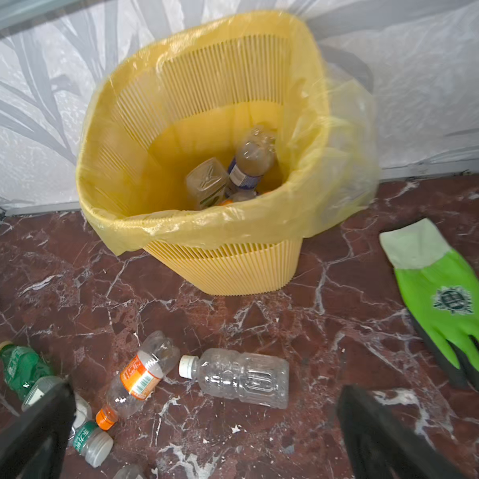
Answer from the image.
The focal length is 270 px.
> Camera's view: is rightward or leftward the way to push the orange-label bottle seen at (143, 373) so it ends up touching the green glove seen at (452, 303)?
Rightward.
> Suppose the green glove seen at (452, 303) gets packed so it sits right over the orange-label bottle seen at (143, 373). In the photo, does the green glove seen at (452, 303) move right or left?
Left.
